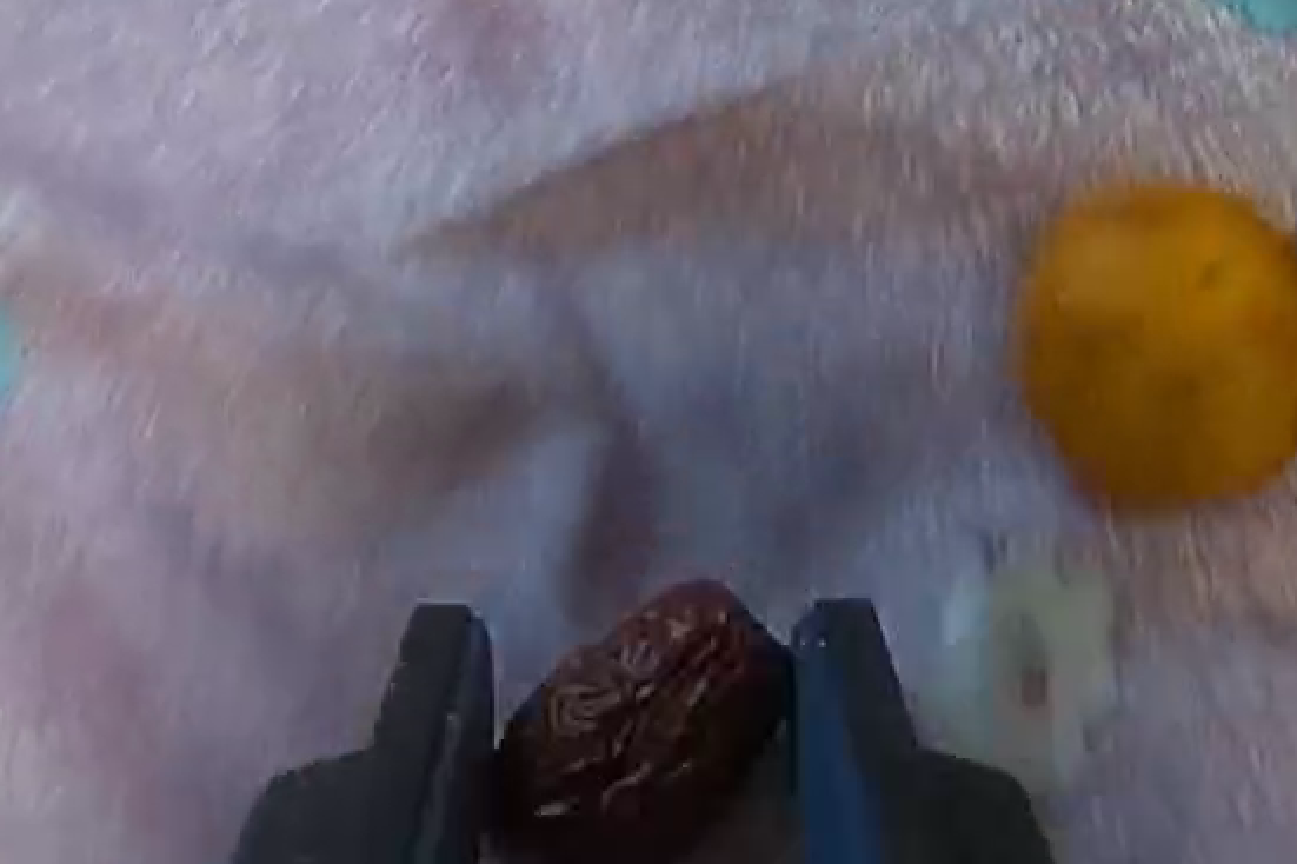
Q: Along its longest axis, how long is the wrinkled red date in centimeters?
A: 2.9 centimetres or so.
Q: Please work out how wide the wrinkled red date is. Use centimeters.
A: My estimate is 1.9 centimetres.
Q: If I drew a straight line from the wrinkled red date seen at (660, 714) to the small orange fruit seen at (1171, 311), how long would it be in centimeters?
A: roughly 5.7 centimetres
